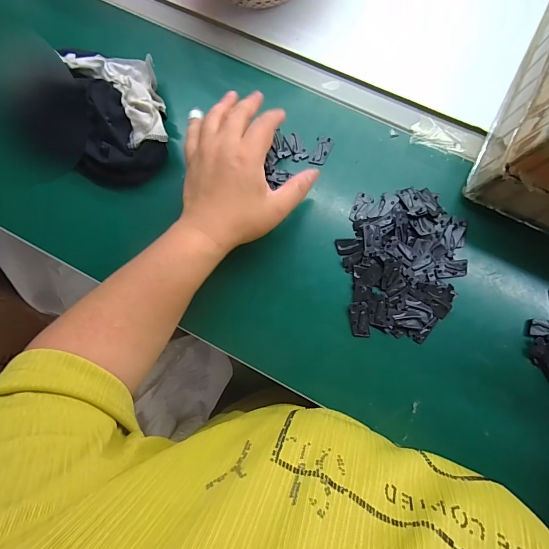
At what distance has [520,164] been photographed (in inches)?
11.58

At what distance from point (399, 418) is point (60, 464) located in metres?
0.282

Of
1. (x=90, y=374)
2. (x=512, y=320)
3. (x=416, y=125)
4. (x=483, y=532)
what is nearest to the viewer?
(x=483, y=532)

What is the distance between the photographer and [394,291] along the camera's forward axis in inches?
13.80

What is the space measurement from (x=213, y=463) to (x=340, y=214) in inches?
10.32

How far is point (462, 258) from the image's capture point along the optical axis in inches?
14.11

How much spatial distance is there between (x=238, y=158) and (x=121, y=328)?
0.565 ft

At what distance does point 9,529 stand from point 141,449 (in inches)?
3.57

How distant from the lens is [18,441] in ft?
0.650

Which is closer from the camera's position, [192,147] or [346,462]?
[346,462]

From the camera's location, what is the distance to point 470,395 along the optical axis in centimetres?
34.1

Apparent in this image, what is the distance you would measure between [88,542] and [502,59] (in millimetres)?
535

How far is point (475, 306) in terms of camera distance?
1.152 ft

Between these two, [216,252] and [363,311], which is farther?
[363,311]

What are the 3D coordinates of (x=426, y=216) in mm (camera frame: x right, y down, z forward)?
(155, -59, 357)

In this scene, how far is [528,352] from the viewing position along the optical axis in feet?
1.107

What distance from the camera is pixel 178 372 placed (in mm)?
904

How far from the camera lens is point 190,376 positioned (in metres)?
0.931

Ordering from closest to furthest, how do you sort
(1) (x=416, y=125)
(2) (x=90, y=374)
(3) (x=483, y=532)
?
1. (3) (x=483, y=532)
2. (2) (x=90, y=374)
3. (1) (x=416, y=125)

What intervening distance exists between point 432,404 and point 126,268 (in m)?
0.313

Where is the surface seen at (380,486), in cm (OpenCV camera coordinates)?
(6.5, 13.1, 21.8)

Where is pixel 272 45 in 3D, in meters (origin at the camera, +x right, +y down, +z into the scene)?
(-0.002, -0.274, 0.417)

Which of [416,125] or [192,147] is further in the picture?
[416,125]
